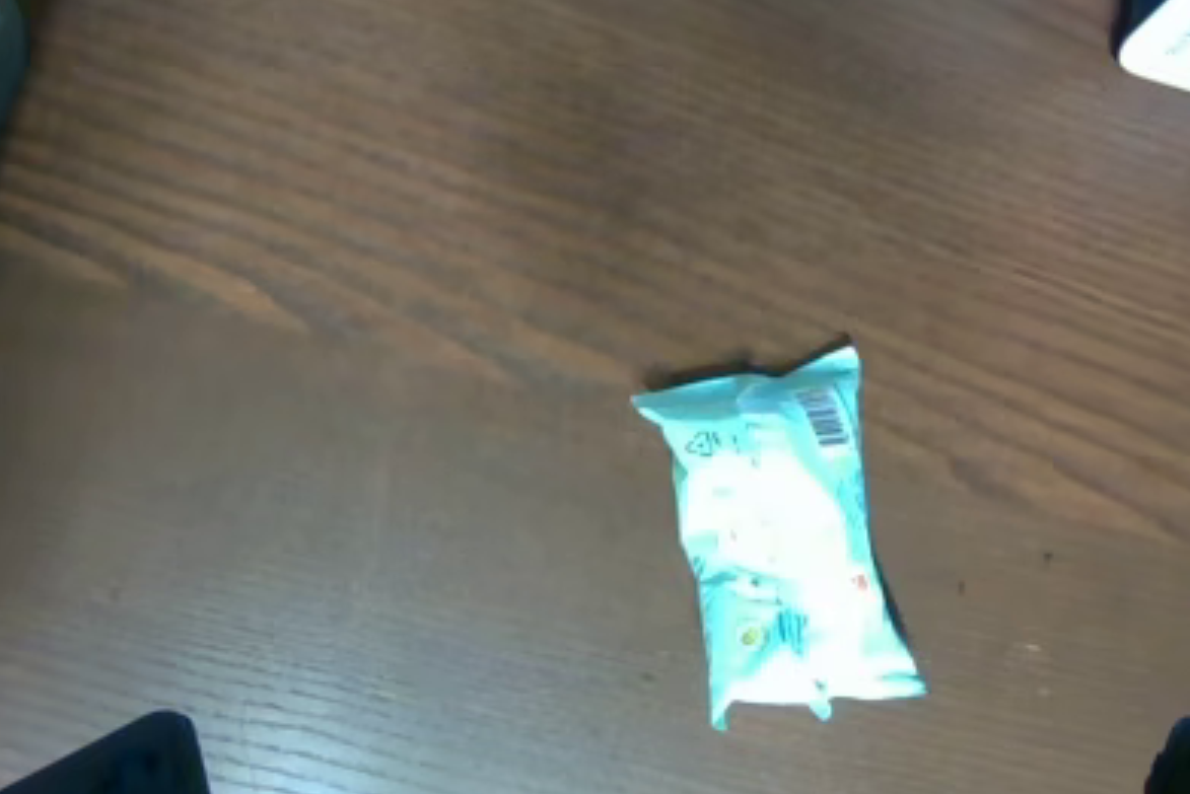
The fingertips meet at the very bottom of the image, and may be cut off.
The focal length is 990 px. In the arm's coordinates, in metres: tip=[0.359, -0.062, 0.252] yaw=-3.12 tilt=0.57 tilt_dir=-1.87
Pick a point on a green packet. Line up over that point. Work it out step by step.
Green packet: at (801, 637)
Spot straight below the gripper: (521, 575)
Gap right in the picture: about 0.092 m
Gap up in the picture: about -0.018 m
Picture right, in the arm's axes = (cos(yaw), sin(yaw)) = (cos(-3.12), sin(-3.12)) = (-1.000, -0.022)
Picture up, in the arm's axes = (-sin(yaw), cos(yaw)) = (0.022, -1.000)
Move = gap right * picture right + gap up * picture up = 0.092 * (-1.000, -0.022) + (-0.018) * (0.022, -1.000) = (-0.092, 0.016) m
Target = tip + move = (0.359, -0.062) + (-0.092, 0.016) = (0.267, -0.046) m
Length of the move = sqrt((-0.092)^2 + 0.016^2) = 0.093 m
Lined up before the move (within 0.02 m)? 0.093 >= 0.02, so no
